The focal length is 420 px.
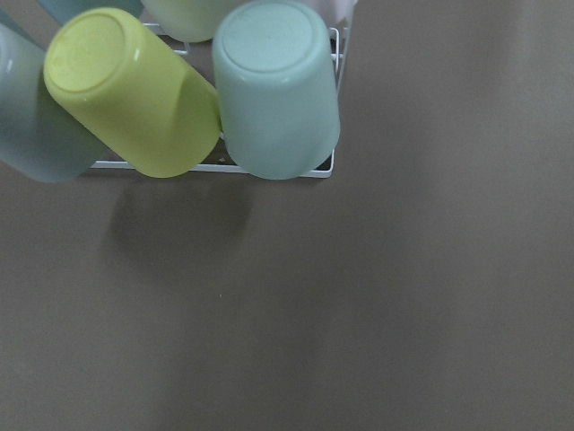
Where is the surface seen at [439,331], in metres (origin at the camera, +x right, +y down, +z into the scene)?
(0.115, 0.086, 0.316)

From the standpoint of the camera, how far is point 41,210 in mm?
364

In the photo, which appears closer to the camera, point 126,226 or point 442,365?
point 442,365

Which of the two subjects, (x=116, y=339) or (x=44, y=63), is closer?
(x=44, y=63)

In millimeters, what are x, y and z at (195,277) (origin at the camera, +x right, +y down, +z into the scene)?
(-74, 49, 339)

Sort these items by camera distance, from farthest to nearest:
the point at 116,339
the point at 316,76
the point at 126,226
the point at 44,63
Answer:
the point at 126,226
the point at 116,339
the point at 44,63
the point at 316,76

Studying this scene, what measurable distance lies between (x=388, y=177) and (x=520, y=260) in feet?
0.40

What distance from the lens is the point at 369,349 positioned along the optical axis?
31.5cm

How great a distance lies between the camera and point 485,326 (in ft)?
1.04

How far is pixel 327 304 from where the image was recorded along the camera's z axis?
0.33m

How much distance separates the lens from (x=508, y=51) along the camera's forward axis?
0.39 metres

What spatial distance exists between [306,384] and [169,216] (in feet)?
0.57

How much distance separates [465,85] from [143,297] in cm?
33.6

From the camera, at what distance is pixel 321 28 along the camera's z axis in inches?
8.52

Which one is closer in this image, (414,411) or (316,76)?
(316,76)

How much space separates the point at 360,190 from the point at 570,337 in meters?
0.19

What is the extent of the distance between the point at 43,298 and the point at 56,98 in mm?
194

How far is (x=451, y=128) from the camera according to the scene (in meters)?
0.37

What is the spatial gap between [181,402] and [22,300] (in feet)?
0.52

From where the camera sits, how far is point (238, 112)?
0.767ft

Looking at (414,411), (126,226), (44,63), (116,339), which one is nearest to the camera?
(44,63)

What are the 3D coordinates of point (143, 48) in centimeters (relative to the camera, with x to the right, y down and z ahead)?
(-7.5, -8.9, 21.8)

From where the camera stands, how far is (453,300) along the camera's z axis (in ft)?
1.06
